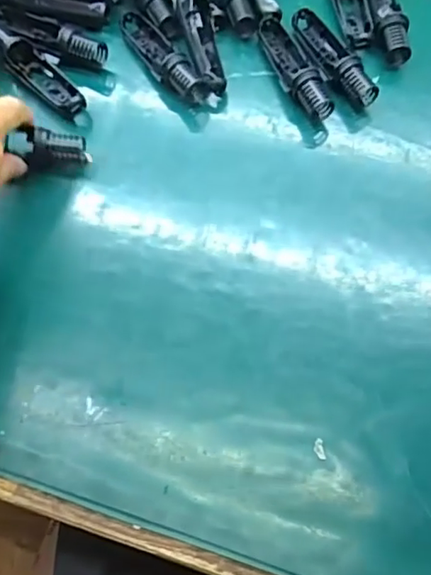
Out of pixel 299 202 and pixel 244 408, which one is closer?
pixel 244 408

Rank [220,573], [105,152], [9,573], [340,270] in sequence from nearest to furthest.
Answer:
[220,573] < [340,270] < [105,152] < [9,573]

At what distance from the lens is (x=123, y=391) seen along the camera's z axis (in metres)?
0.412

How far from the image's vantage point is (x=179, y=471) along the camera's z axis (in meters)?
0.385

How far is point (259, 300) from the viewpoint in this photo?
17.10 inches

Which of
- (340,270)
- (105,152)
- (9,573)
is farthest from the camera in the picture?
(9,573)

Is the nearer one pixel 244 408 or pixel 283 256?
pixel 244 408

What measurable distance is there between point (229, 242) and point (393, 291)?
139 mm

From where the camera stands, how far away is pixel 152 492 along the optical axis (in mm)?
380

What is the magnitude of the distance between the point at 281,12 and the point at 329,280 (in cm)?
29.4

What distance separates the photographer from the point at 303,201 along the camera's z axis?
1.538 ft

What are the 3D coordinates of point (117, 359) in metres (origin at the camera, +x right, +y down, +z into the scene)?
(-0.075, 0.055, 0.423)

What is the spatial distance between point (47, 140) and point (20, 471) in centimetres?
26.7

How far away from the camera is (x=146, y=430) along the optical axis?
39.8cm

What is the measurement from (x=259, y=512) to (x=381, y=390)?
125 mm

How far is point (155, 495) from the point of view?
1.247 ft

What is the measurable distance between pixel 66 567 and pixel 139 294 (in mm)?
344

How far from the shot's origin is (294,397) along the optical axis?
1.328 feet

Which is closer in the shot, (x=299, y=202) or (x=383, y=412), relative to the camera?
(x=383, y=412)

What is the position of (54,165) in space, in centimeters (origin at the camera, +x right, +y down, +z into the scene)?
(-14.2, -10.8, 49.4)

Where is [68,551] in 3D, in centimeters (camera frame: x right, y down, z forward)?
(-16.0, 28.8, 59.9)

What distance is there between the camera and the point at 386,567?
357mm

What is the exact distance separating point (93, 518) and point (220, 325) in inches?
6.43
